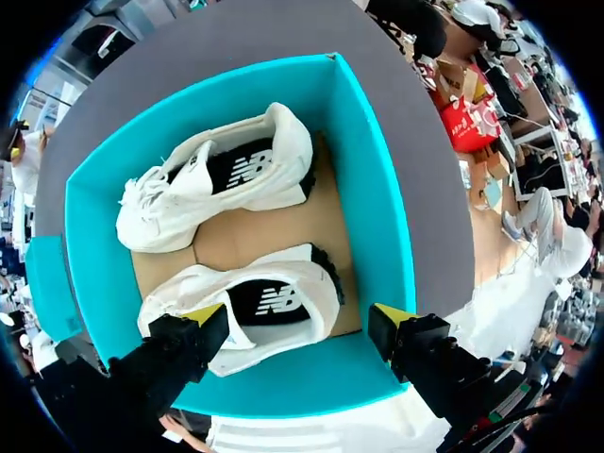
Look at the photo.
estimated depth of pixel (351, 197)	20.5 cm.
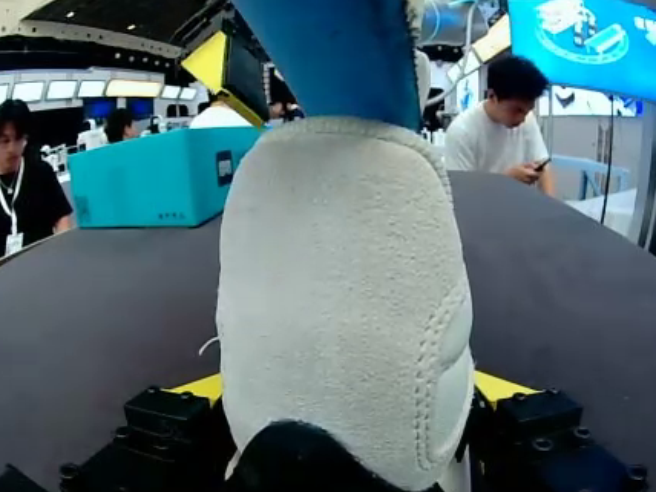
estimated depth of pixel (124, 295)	25.0 cm.
